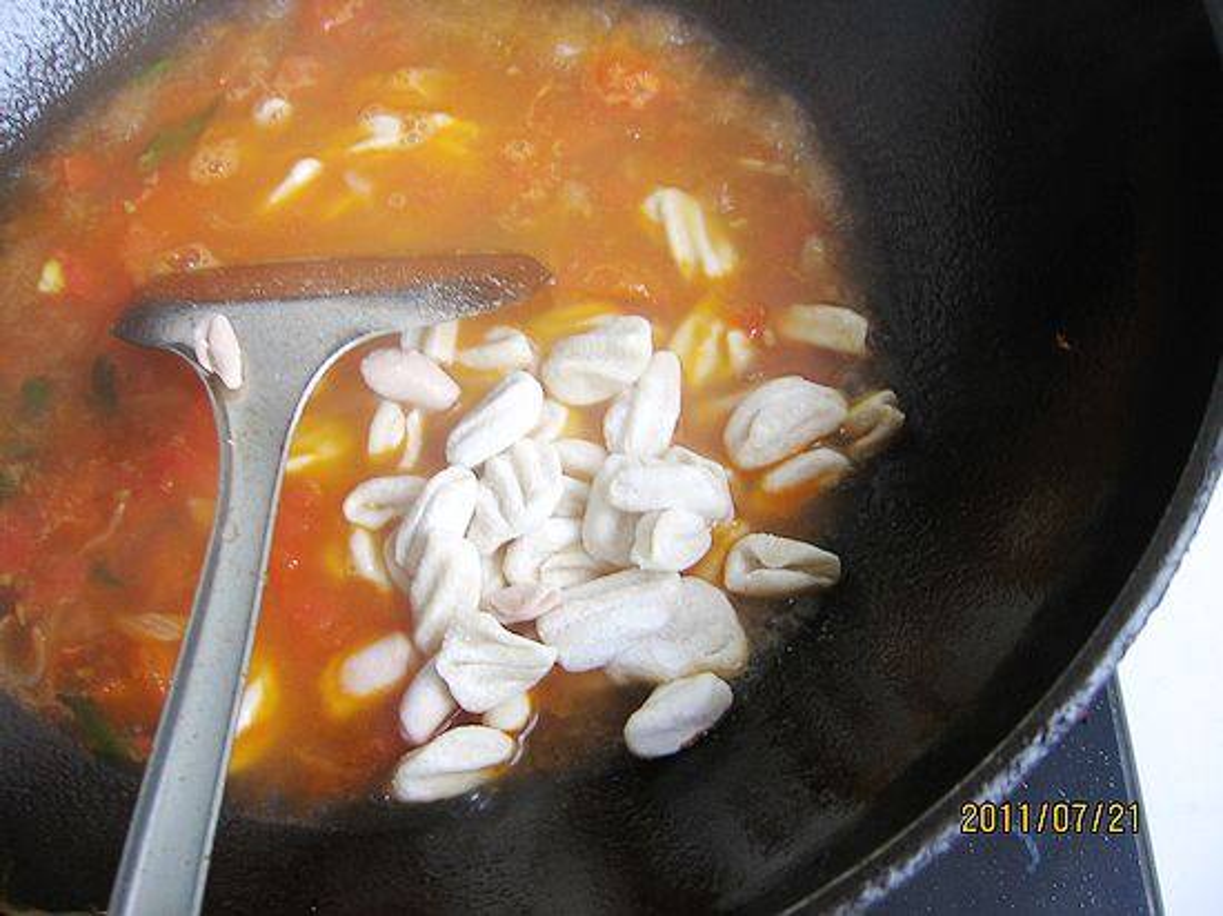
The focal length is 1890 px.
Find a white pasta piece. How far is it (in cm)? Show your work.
Position in the image: (608, 616)
Edge pixels: (552, 645), (679, 579)
Span in the image = sqrt((679 - 552)**2 + (645 - 579)**2) = 143 px
Real span ~ 2.7 cm
Distance = focal length * real span / span in the image = 1890 * 2.7 / 143 = 35.7 cm
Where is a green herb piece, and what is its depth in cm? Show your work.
Position in the image: (174, 138)
Edge pixels: (138, 167), (219, 105)
Span in the image = sqrt((219 - 138)**2 + (167 - 105)**2) = 102 px
Real span ~ 2.3 cm
Distance = focal length * real span / span in the image = 1890 * 2.3 / 102 = 42.6 cm
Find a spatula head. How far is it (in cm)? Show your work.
Position in the image: (327, 299)
Edge pixels: (118, 321), (550, 276)
Span in the image = sqrt((550 - 118)**2 + (321 - 276)**2) = 434 px
Real span ~ 9.2 cm
Distance = focal length * real span / span in the image = 1890 * 9.2 / 434 = 40.1 cm
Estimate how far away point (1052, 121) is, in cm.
38.7
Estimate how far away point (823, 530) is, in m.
0.387
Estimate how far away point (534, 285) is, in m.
0.411
